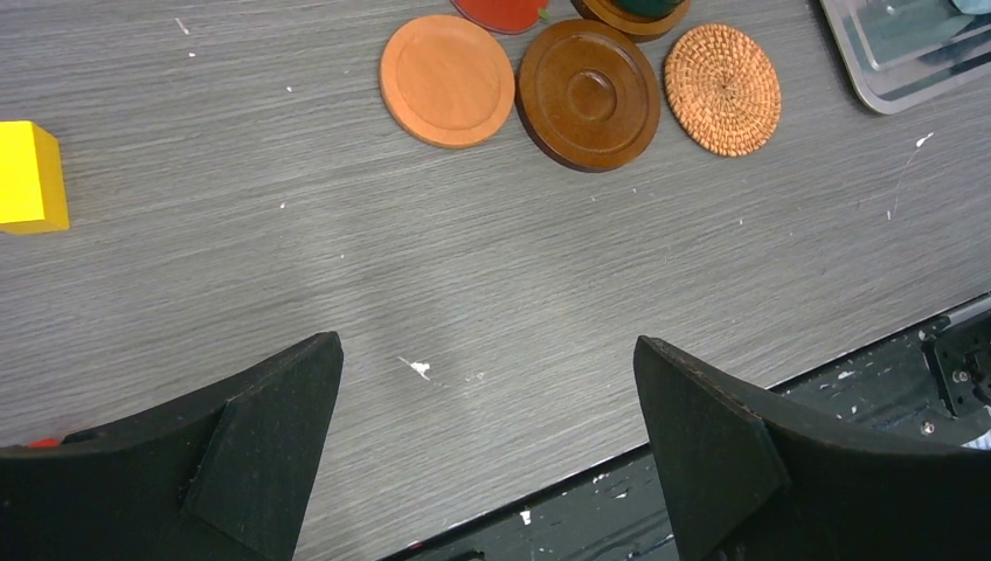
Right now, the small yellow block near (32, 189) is 25 centimetres from the gripper tips.
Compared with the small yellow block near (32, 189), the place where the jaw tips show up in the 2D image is lower.
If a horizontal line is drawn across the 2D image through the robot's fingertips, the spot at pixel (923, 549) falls below it.
